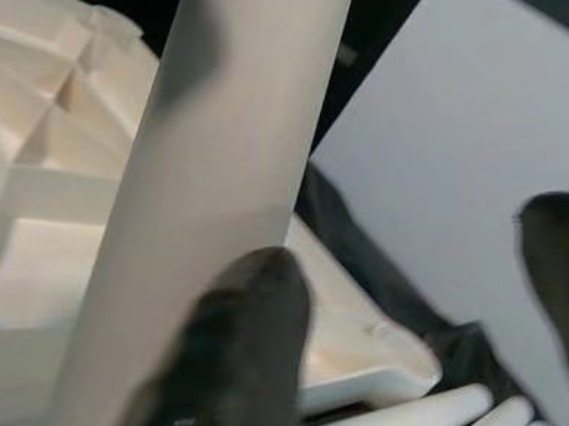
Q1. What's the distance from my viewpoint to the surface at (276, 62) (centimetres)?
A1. Approximately 11.1 cm.

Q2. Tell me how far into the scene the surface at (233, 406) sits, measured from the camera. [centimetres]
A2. The surface at (233, 406) sits about 6.4 cm away.

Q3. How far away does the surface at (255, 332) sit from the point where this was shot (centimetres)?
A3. Around 7.4 cm.

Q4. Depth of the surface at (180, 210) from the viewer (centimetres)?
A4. 11.0 cm.

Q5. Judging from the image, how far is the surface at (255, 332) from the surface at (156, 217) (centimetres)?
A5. Looks like 4.4 cm.

